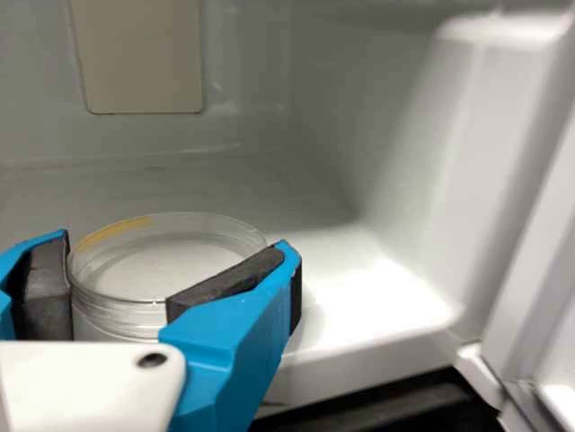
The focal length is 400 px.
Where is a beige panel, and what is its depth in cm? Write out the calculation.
Pixel: (140, 55)
Opposite edges: (77, 57), (202, 55)
Size in pixels = √((202 − 77)² + (57 − 55)²) = 125 px
Real size ≈ 11.0 cm
Distance from the camera = focal length × real size / size in pixels = 400 × 11.0 / 125 = 35.2 cm
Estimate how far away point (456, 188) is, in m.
0.219
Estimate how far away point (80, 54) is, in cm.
35.5
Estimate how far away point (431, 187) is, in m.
0.237
